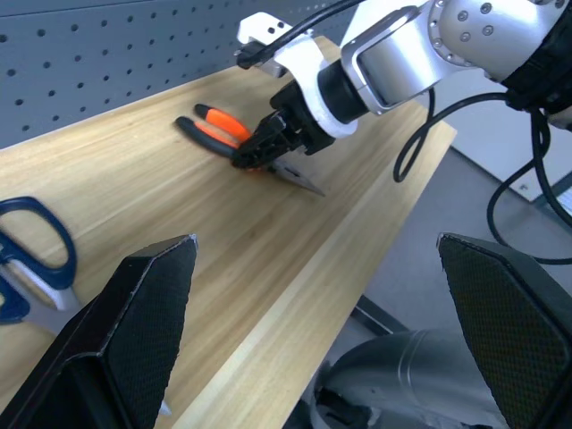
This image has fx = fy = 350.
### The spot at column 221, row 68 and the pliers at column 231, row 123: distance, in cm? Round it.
12cm

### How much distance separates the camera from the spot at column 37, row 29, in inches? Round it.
10in

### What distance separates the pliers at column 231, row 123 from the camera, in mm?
372mm

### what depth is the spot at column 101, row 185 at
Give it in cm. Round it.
29cm

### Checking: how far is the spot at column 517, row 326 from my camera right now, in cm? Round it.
7cm

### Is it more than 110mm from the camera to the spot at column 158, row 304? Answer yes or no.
no

